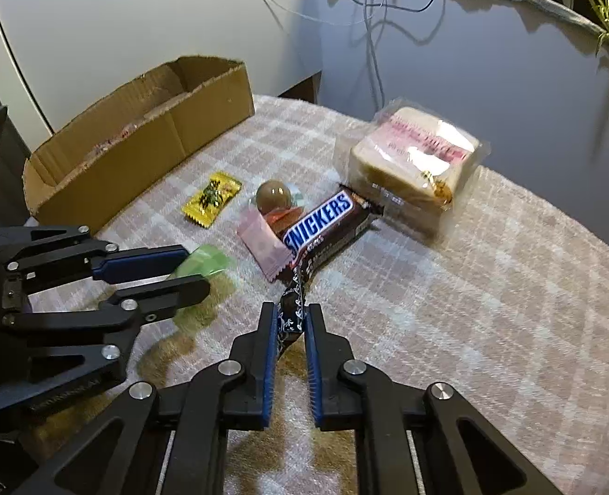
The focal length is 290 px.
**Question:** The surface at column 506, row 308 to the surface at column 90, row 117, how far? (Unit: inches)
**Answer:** approx 19 inches

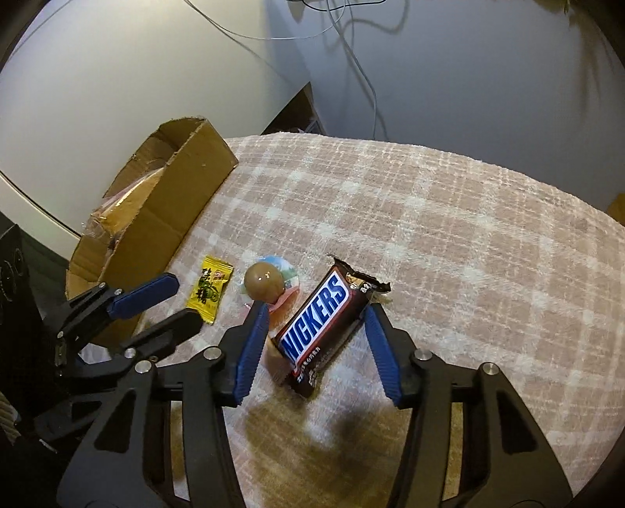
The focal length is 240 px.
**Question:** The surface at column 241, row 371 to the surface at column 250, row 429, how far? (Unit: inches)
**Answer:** approx 3 inches

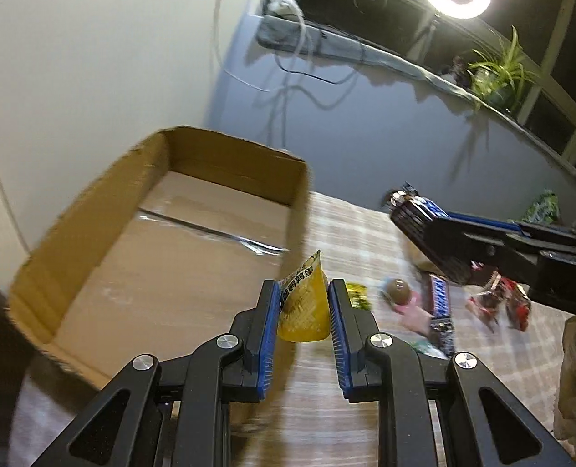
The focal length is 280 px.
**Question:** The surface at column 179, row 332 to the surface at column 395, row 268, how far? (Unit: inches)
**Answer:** approx 9 inches

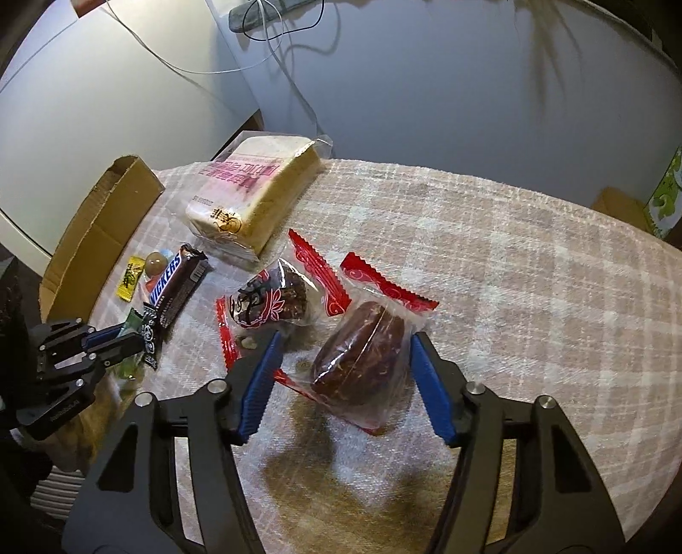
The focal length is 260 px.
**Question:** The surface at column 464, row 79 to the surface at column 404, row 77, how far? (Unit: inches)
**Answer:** approx 5 inches

